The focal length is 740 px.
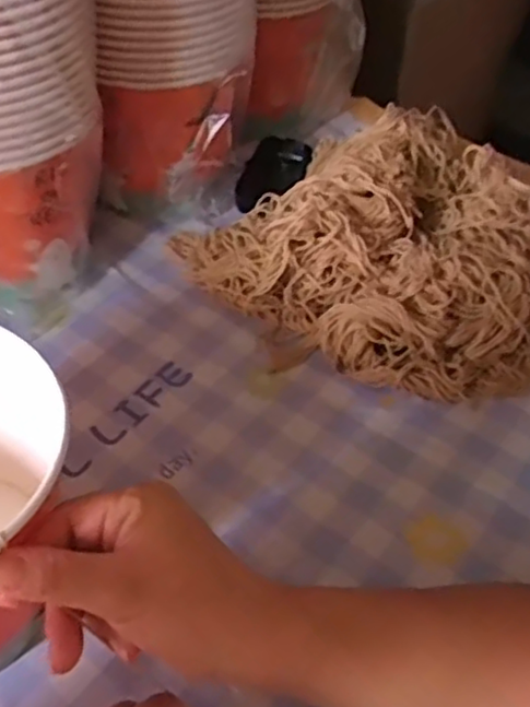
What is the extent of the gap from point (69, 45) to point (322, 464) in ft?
1.005

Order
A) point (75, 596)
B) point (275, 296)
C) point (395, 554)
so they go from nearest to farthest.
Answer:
point (75, 596)
point (395, 554)
point (275, 296)

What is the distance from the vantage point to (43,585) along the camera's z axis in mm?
293

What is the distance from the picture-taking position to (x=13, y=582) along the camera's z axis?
29.2 cm

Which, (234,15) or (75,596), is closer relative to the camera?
(75,596)

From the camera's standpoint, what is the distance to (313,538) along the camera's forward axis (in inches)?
17.61

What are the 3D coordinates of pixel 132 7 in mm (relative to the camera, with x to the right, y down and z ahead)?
(-90, -235, 500)

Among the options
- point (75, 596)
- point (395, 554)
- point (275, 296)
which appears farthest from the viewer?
point (275, 296)

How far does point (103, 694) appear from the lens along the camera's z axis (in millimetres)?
381

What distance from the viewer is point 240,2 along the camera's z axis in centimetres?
53.7

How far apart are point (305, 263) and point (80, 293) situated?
0.590 ft

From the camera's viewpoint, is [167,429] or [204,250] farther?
[204,250]

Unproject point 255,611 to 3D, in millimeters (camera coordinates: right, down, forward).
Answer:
(-4, 106, 303)

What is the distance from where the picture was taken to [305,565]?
1.426 feet

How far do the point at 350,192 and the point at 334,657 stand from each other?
1.202 feet

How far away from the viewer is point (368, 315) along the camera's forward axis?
52.0cm

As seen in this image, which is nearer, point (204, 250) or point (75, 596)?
point (75, 596)

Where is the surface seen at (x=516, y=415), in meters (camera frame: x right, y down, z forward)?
(0.179, 0.045, 0.535)

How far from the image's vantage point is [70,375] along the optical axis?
52.0 centimetres

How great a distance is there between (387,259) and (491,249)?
7.9 cm

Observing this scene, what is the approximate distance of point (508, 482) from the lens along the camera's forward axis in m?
0.494

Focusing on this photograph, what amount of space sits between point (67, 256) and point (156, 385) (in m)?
0.127

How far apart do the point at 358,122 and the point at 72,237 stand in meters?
0.394
